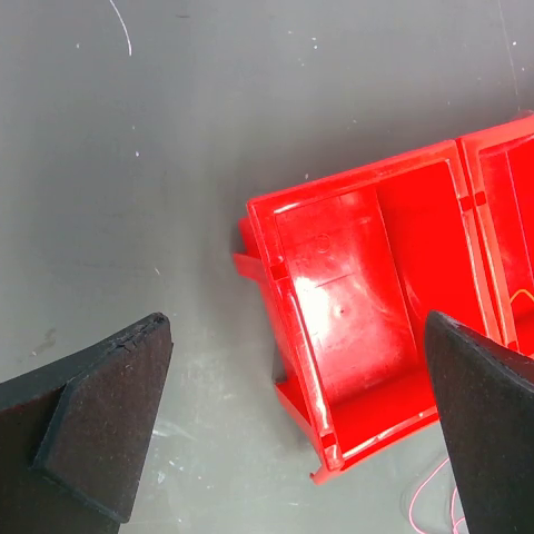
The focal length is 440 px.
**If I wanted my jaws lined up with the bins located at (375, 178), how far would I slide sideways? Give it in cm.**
right 3.9 centimetres

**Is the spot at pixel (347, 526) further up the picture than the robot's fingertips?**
no

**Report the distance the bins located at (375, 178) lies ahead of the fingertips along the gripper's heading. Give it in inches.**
about 3.6 inches

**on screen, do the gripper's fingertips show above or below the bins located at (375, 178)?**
below

